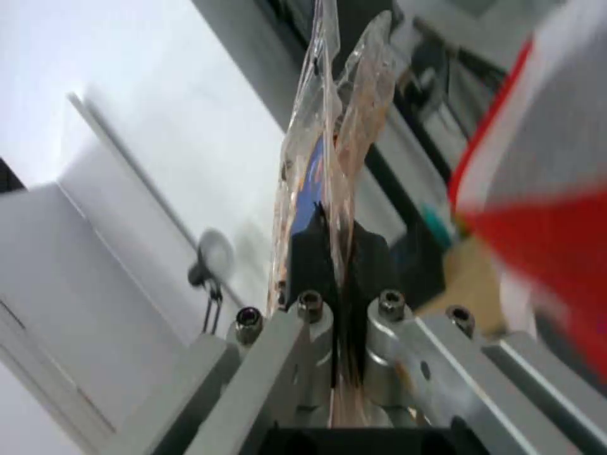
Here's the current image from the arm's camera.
1. What's the depth of the spot at pixel (229, 104) in this frame, in centimeters?
approximately 84.0 cm
2. Does the gap between the lens and the spot at pixel (132, 205) exceed 200 cm? Write 1 for yes and 0 for no.
0
3. the depth at the spot at pixel (140, 245), in centimeters?
approximately 120.4 cm
4. Identify whichever of the spot at pixel (169, 47) and the spot at pixel (172, 296) lies farther from the camera.
the spot at pixel (172, 296)
5. Tell me if the spot at pixel (135, 202) is nearer to the camera than 200 cm. Write 1 for yes and 0 for no.
1
6. Depth of the spot at pixel (74, 40) from the viewer, in centimeters?
approximately 97.2 cm
